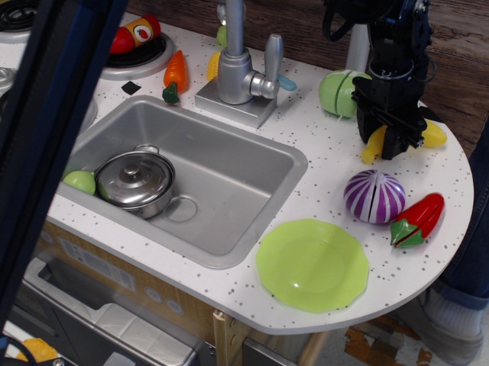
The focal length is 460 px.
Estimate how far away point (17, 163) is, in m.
0.156
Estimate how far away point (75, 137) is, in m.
0.170
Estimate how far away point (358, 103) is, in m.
0.498
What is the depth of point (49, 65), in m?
0.149
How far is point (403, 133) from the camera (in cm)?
46.5
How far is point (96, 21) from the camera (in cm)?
15.3
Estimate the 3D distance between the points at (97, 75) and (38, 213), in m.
0.056
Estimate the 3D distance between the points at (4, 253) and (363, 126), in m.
0.417
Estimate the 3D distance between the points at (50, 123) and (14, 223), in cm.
4.0
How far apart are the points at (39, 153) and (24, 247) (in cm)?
4.0
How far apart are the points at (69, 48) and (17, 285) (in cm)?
9.7
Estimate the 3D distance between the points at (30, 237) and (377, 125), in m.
0.429
